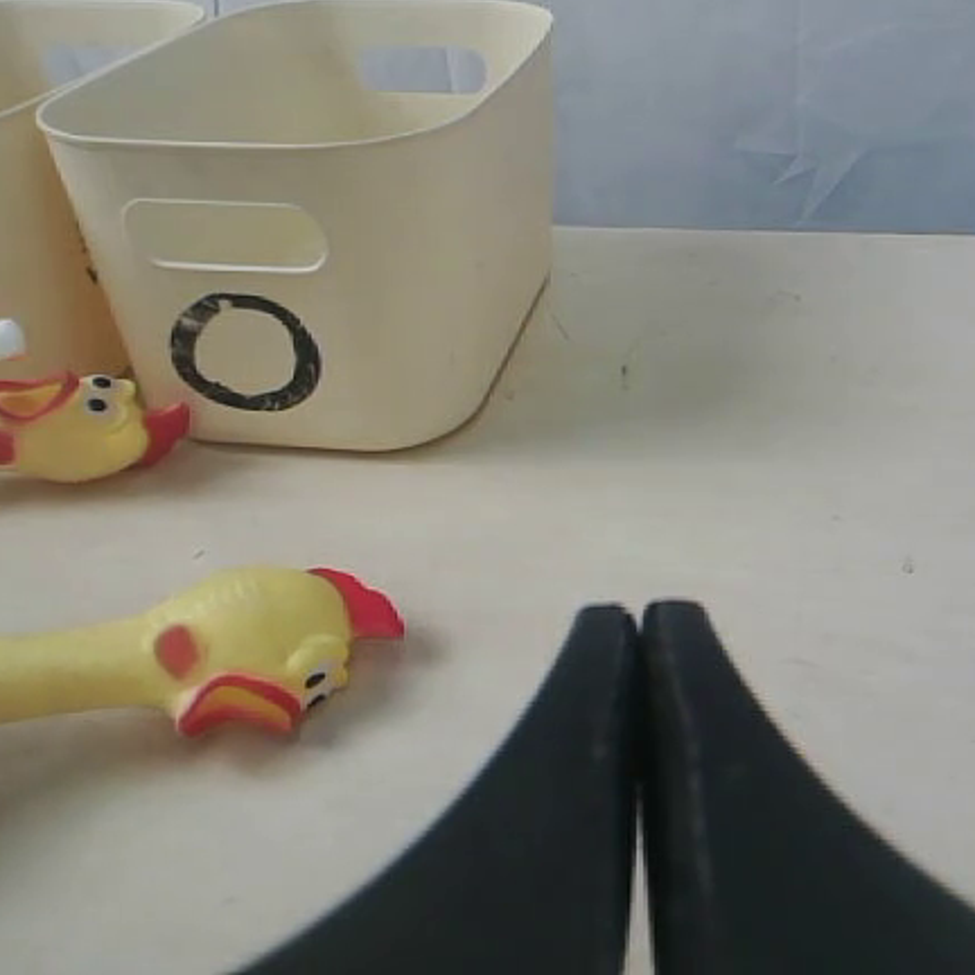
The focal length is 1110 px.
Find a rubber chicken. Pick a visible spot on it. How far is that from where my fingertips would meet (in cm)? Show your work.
Where the fingertips would meet: pixel (635, 681), depth: about 12.0 cm
Rubber chicken: pixel (68, 427), depth: about 44.8 cm
Ahead = object depth - fingertip depth = 44.8 - 12.0 = 32.8 cm
Right of the fingertips: about -22.8 cm
Down from the fingertips: about -1.5 cm
Distance = sqrt(ahead^2 + right^2 + down^2) = sqrt(32.8^2 + (-22.8)^2 + (-1.5)^2) = 40.0 cm
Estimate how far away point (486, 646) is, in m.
0.39
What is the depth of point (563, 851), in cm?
7.2
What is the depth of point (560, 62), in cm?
78.4
